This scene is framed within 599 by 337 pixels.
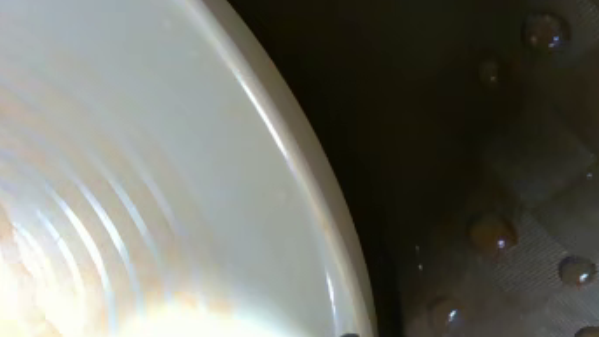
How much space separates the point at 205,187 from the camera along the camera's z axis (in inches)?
3.99

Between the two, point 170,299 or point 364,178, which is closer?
point 364,178

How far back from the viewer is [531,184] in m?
0.078

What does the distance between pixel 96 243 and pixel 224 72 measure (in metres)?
0.047

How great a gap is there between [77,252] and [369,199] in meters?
0.062

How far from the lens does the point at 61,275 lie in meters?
0.122

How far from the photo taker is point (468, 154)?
0.080 metres

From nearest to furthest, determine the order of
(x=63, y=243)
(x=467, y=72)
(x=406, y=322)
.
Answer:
(x=467, y=72), (x=406, y=322), (x=63, y=243)

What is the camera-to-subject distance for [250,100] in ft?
0.295

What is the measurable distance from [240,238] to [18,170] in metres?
0.047

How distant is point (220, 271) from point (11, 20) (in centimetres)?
5.7

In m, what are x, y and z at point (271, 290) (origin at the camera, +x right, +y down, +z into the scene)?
(-0.005, 0.022, 0.104)

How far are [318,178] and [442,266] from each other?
24 mm

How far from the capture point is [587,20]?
6.7 cm

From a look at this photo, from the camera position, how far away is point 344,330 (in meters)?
0.099

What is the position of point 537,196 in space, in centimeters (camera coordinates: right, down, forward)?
(3.5, 0.4, 7.9)

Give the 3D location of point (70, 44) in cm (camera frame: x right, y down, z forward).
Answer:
(-3.8, -2.1, 10.2)

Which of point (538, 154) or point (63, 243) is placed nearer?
point (538, 154)

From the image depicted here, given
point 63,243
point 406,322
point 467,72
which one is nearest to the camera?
point 467,72

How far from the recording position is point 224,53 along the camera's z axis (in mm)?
88

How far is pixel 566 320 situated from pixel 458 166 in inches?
1.21

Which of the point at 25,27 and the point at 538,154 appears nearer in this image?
the point at 538,154

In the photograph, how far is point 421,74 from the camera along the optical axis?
0.078 meters
